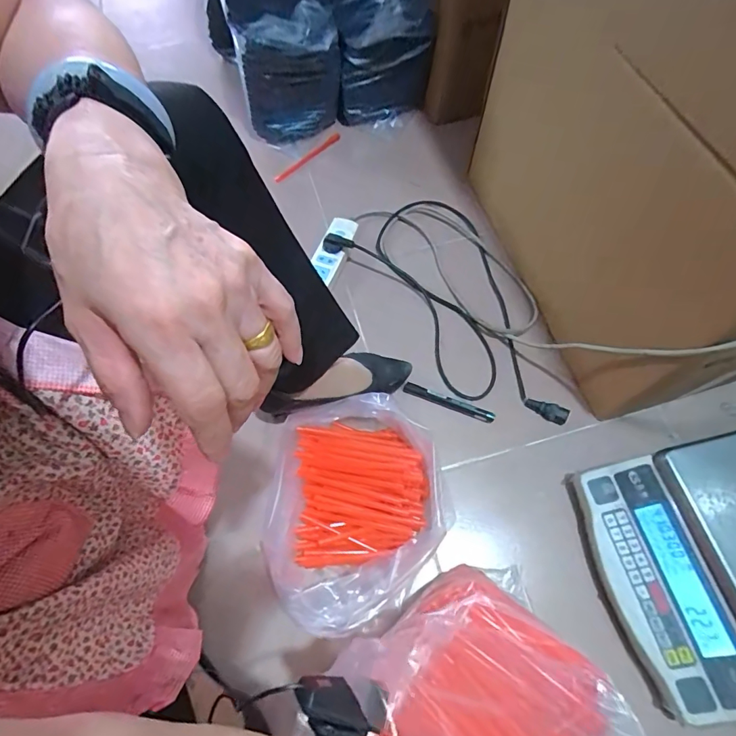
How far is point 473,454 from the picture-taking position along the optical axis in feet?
2.176

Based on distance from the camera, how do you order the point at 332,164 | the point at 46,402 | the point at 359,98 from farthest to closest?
the point at 332,164, the point at 359,98, the point at 46,402

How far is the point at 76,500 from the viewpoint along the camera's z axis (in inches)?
16.74

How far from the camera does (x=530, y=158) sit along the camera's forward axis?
122.1 centimetres

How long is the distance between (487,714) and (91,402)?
0.474m

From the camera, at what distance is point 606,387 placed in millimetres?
634

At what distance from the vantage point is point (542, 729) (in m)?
0.424

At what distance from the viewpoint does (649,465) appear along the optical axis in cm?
56.7

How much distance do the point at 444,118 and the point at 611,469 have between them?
0.965 metres

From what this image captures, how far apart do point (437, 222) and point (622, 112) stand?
0.447 meters

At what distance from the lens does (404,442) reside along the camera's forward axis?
0.637m

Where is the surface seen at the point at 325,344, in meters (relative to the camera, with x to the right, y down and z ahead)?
(-0.056, -0.030, 0.572)

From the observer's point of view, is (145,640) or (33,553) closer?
(33,553)

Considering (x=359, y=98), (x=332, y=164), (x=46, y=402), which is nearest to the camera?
(x=46, y=402)

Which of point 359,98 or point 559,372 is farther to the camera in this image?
point 359,98

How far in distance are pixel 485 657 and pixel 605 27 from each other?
884 mm

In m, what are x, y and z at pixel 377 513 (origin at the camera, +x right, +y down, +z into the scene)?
(0.012, 0.195, 0.591)

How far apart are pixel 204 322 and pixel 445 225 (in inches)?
29.33

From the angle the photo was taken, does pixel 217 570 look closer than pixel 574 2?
Yes

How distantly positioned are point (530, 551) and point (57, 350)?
59.9 cm

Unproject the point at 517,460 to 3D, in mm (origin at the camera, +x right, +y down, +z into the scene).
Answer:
(221, 137, 654)

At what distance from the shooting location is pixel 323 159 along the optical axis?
1.033 meters

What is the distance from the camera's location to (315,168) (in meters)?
1.044
